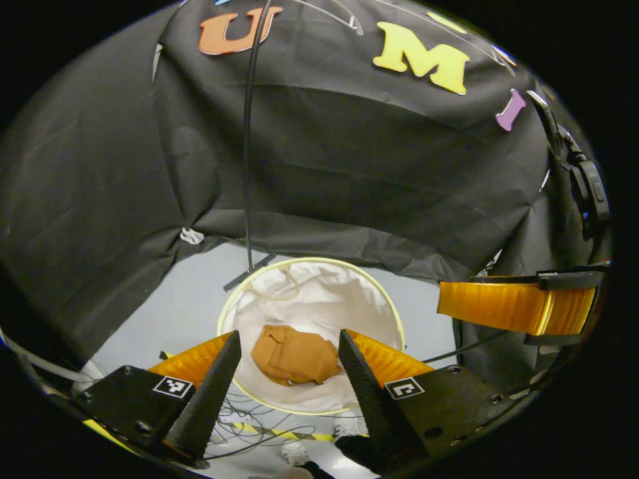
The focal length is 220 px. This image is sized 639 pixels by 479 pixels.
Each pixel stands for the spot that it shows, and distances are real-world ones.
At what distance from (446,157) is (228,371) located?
834 millimetres

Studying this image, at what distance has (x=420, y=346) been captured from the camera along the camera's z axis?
77.8 cm

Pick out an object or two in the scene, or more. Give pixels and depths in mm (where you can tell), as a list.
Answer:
- brown garment (296, 356)
- white round laundry hamper (323, 293)
- grey floor (170, 299): 873 mm
- thin black stand pole (247, 133): 519 mm

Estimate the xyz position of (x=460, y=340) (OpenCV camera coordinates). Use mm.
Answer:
(698, 536, 743)

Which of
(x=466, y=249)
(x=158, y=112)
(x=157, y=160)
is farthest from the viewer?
(x=466, y=249)

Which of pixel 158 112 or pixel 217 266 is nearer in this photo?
pixel 158 112

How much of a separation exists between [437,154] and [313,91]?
47.0 centimetres

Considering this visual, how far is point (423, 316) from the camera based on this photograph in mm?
886

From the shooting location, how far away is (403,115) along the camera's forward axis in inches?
20.44

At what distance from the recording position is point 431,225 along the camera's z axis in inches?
33.45

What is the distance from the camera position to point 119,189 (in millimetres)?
513

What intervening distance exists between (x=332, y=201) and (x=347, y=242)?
0.797 ft

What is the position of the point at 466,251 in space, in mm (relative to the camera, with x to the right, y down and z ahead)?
(729, 62, 867)

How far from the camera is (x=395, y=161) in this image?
0.66m

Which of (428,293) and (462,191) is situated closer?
(462,191)

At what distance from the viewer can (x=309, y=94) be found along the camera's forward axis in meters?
0.50

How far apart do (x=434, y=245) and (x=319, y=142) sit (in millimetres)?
730

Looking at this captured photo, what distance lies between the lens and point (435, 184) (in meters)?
0.70
